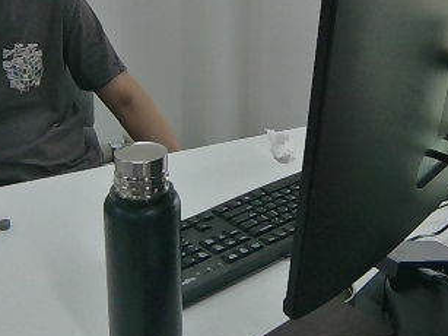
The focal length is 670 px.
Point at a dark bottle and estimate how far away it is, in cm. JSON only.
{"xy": [142, 203], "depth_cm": 60.0}
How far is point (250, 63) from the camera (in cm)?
224.3
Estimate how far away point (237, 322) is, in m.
0.734
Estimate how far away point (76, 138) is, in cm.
141.2
